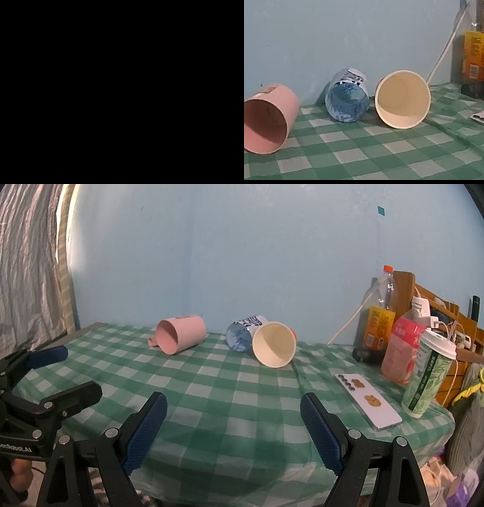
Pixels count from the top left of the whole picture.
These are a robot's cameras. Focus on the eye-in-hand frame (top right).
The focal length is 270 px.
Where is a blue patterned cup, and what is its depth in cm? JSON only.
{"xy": [346, 102], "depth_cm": 42.9}
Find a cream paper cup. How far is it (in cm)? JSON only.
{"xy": [402, 99], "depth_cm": 42.9}
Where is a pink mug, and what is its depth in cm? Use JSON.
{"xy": [263, 125], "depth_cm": 38.2}
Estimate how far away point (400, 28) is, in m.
0.549
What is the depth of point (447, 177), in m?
0.273
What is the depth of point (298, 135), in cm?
38.9
